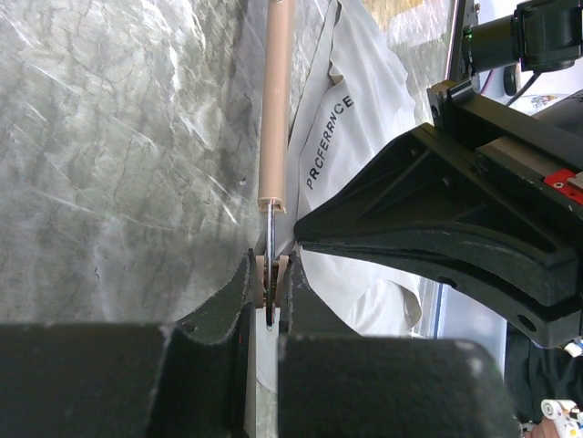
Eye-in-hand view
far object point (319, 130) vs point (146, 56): Point (319, 130).
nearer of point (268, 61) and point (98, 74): Point (98, 74).
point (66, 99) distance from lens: 12.4 cm.
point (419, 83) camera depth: 38.8 cm.
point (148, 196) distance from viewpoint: 14.7 cm.
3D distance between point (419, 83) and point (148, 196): 34.3 cm.
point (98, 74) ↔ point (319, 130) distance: 14.1 cm.
